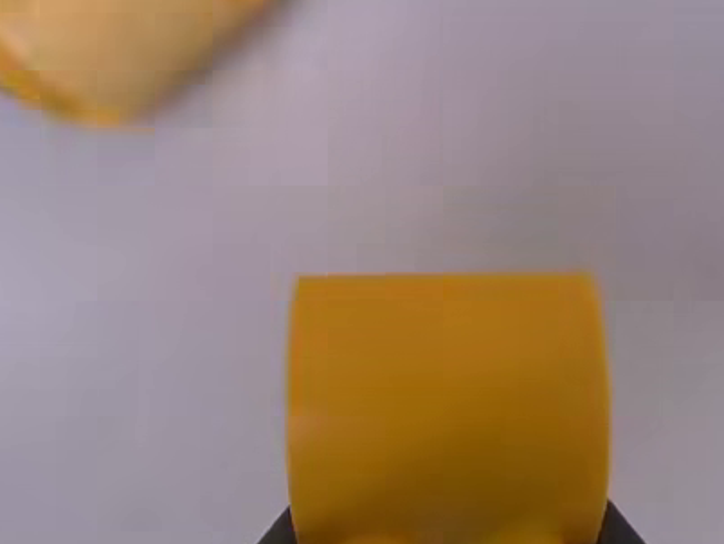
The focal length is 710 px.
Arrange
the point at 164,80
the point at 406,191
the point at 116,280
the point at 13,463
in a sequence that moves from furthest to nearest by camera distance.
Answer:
the point at 13,463 > the point at 116,280 > the point at 406,191 > the point at 164,80

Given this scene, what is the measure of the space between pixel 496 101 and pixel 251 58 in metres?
0.055

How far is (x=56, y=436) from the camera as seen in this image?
0.653 ft

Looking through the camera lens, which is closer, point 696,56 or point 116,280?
point 696,56

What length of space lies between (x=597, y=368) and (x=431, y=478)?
0.78 inches

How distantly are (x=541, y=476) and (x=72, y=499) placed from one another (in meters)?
0.172

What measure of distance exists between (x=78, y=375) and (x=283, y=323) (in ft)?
0.191

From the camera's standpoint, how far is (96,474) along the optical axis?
20.0cm

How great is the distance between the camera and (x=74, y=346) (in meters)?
0.190

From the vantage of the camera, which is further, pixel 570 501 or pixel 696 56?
pixel 696 56

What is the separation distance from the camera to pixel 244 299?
177 millimetres

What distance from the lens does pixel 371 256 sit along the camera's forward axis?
0.168 metres

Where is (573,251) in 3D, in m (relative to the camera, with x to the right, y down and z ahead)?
(0.049, -0.005, 0.158)

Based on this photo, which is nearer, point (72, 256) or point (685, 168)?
point (685, 168)

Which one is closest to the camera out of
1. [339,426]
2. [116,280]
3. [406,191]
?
[339,426]

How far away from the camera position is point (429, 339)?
70 millimetres

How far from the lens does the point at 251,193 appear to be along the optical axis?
169mm

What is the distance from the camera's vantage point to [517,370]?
0.068 meters

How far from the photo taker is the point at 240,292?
0.579 ft

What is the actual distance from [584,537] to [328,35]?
11.8 centimetres

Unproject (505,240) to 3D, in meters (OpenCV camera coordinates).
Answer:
(0.033, -0.007, 0.160)

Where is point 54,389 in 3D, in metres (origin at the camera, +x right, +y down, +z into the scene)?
(-0.080, 0.031, 0.195)

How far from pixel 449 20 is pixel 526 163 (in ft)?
0.114
